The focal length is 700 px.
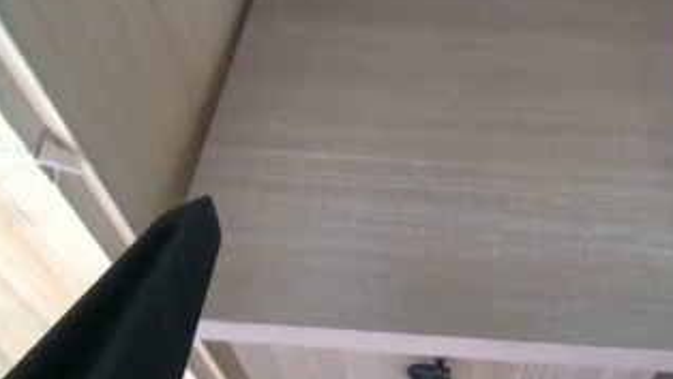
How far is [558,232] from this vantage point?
0.438 m

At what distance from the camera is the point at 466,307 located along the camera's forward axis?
1.348 ft

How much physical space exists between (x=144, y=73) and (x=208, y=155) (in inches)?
2.93

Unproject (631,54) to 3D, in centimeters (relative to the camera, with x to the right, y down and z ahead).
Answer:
(22.8, -10.4, 53.3)

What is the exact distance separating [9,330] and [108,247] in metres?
0.181

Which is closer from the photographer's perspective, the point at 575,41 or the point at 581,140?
the point at 581,140

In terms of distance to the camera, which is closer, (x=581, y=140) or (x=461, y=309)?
(x=461, y=309)

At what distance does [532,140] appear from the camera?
488 mm

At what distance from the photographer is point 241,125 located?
0.520 m

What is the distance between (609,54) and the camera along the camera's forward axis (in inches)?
21.04

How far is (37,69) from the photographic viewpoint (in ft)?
1.156

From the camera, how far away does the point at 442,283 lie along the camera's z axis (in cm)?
42.3

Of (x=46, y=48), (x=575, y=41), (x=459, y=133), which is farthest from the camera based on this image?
(x=575, y=41)

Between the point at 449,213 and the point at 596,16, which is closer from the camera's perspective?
the point at 449,213

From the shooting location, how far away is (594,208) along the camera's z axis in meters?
0.446

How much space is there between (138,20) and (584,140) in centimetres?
29.7

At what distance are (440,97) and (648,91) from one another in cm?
15.4

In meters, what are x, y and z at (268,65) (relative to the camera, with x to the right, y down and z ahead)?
(-0.048, -0.092, 0.556)

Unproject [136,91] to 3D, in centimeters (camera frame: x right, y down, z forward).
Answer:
(-11.6, -5.7, 44.4)

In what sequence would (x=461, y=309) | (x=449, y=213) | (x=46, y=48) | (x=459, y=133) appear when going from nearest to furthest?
1. (x=46, y=48)
2. (x=461, y=309)
3. (x=449, y=213)
4. (x=459, y=133)

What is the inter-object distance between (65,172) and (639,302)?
1.082 ft

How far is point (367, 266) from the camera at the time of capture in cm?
43.6

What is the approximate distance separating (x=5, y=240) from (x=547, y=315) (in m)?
0.324
